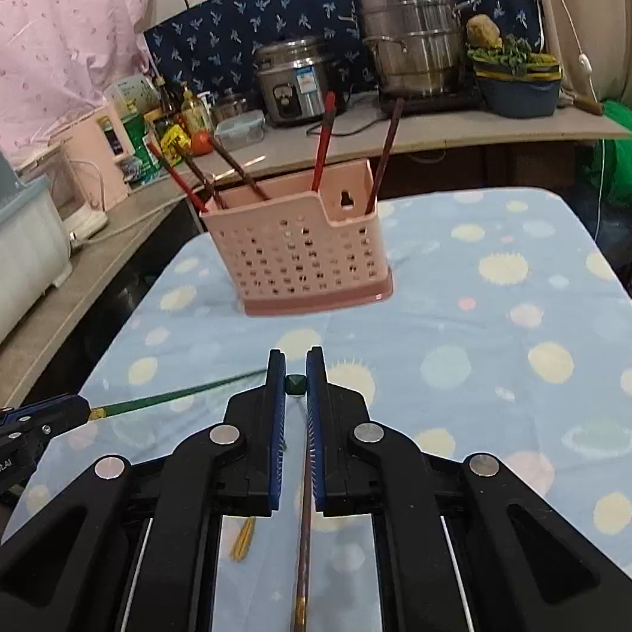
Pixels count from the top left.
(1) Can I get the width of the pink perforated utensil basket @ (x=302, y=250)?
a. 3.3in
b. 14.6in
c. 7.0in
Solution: c
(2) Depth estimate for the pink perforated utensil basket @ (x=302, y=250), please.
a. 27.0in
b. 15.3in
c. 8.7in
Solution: b
